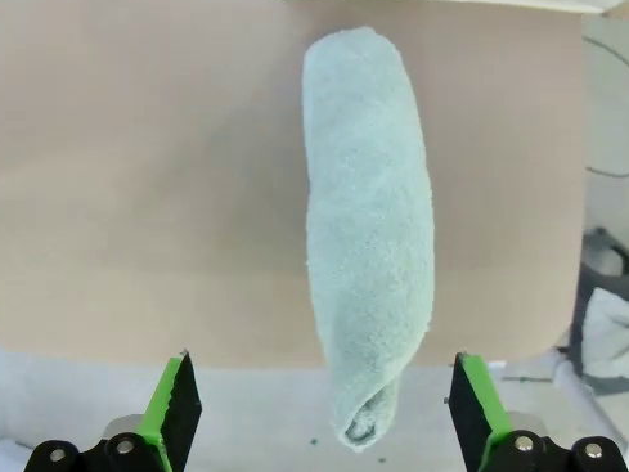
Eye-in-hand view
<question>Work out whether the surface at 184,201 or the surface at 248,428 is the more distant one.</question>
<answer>surface at 248,428</answer>
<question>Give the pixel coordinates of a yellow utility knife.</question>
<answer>not in view</answer>
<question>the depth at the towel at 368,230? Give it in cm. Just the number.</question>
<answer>21.6</answer>
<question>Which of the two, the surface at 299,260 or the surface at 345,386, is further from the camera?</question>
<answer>surface at 299,260</answer>
